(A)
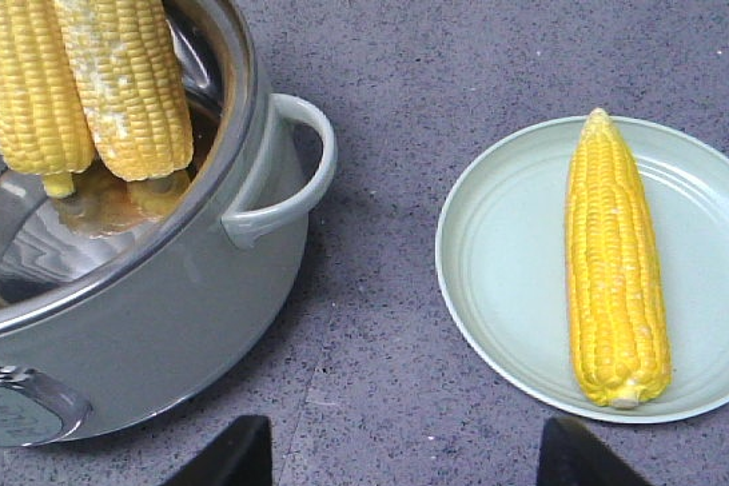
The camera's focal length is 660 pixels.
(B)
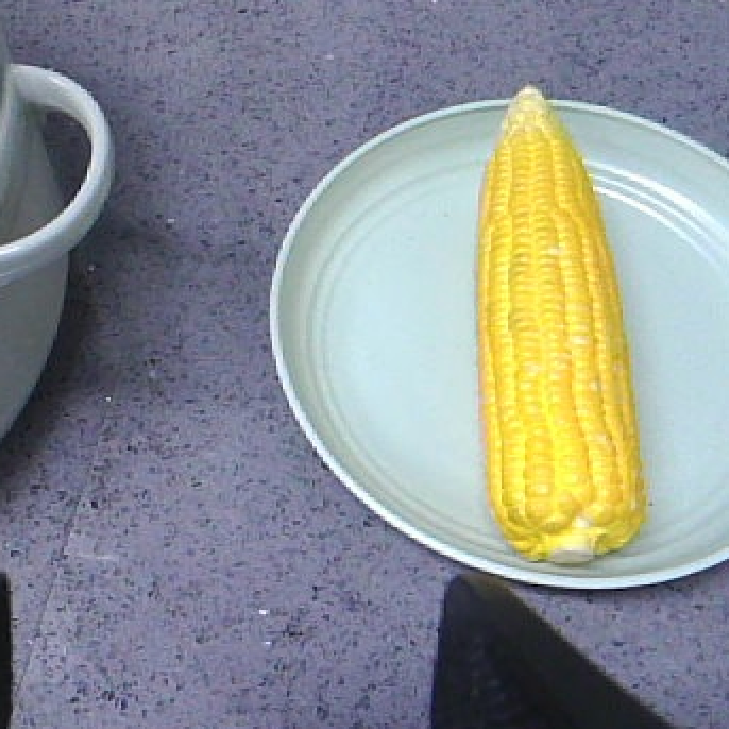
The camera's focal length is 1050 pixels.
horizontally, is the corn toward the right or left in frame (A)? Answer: right
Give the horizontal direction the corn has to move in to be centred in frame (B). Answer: left
